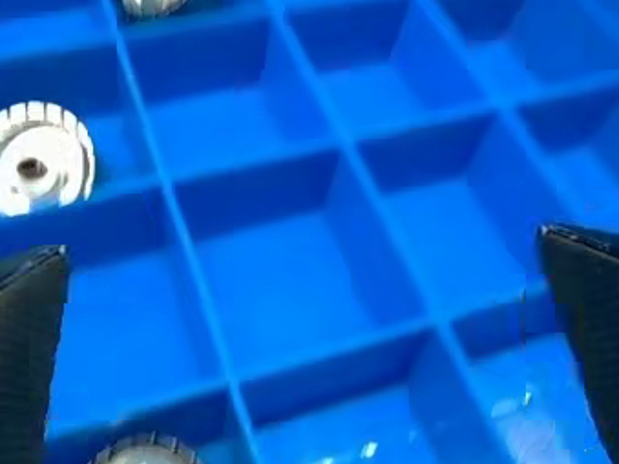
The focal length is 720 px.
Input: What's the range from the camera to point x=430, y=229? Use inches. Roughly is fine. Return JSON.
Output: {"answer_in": 9}
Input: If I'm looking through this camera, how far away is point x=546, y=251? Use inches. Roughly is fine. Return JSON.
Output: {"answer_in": 4}
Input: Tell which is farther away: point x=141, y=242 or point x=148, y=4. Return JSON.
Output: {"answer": "point x=148, y=4"}
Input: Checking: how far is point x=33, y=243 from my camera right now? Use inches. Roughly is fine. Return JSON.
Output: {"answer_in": 7}
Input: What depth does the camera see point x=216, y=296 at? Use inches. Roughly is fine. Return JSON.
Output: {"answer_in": 8}
